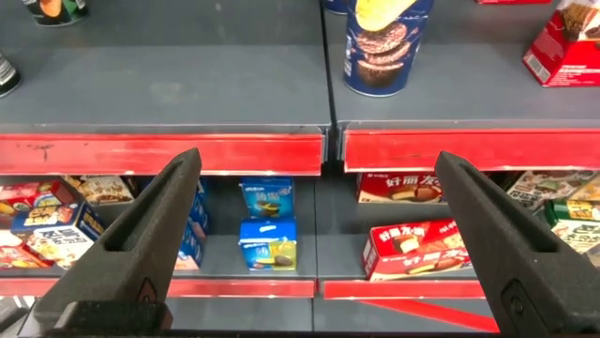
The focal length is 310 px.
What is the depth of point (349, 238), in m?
0.666
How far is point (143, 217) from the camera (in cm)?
8.8
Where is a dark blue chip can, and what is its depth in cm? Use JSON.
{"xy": [381, 47], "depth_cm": 26.1}
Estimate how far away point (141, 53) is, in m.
0.365
